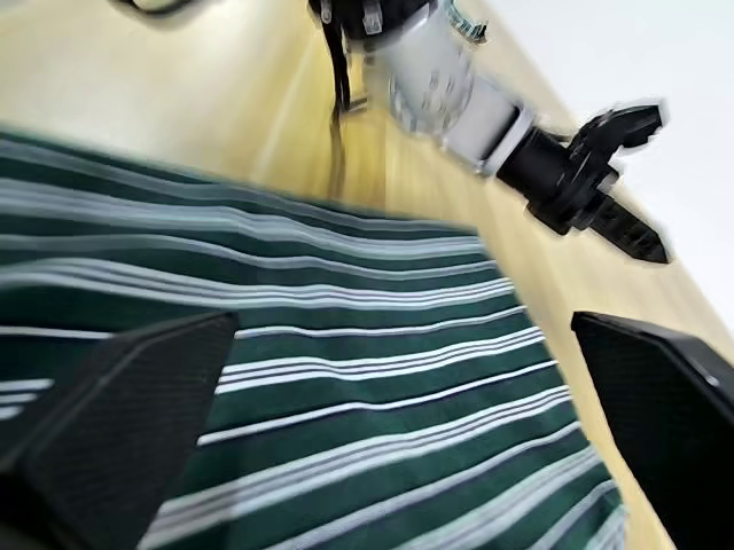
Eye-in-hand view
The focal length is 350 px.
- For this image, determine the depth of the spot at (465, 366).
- 9.0 inches.
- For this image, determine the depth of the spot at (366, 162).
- 12.3 inches.
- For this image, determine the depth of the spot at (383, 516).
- 5.8 inches.
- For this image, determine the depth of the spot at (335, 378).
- 6.7 inches.
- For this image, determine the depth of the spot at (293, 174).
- 9.7 inches.
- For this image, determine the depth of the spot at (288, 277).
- 7.3 inches.
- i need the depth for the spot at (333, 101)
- 13.2 inches.
